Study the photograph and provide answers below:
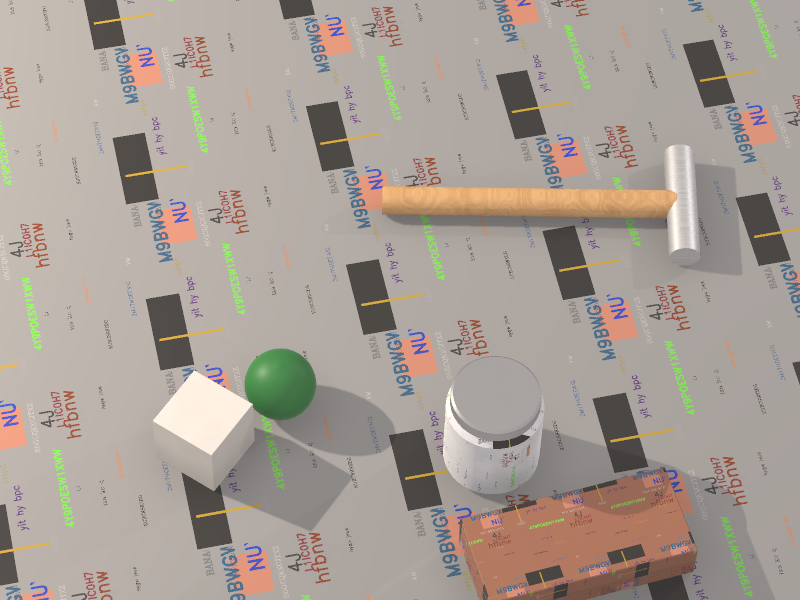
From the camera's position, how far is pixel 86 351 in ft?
8.192

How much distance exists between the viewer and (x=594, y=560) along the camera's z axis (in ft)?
7.721

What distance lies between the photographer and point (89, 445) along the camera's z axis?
2446 mm

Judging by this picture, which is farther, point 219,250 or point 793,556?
point 219,250

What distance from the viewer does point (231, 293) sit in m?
2.532

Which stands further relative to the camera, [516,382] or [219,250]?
[219,250]

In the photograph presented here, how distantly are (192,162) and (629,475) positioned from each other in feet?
1.594

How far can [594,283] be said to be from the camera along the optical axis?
2.544 metres

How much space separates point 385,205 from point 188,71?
0.239m

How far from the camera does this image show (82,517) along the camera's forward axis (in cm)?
240.9

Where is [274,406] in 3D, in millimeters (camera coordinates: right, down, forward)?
(-103, 87, 2424)

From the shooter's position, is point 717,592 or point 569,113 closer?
point 717,592

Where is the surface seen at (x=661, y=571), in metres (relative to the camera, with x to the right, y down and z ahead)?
(0.209, 0.217, 2.373)

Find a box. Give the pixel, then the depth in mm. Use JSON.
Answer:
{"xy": [580, 542], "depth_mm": 2362}

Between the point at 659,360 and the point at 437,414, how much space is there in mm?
196

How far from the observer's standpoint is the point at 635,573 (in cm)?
236.2

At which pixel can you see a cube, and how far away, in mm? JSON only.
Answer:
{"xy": [204, 430], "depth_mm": 2389}

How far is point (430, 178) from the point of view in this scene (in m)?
2.602

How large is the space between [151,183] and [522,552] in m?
0.497
